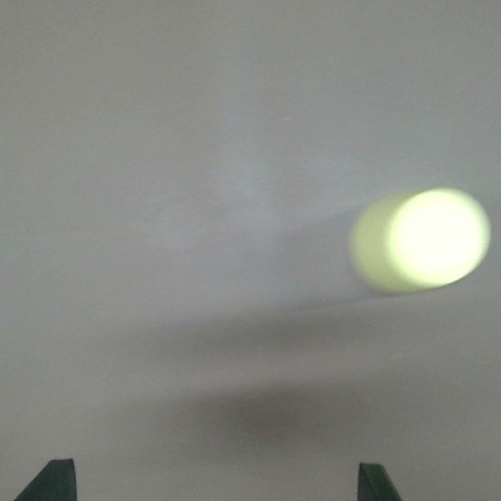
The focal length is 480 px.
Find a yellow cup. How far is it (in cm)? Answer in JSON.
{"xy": [421, 241], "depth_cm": 28.2}
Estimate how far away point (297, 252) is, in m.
0.365
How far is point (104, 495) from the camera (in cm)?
38.8
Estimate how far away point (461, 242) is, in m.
0.280
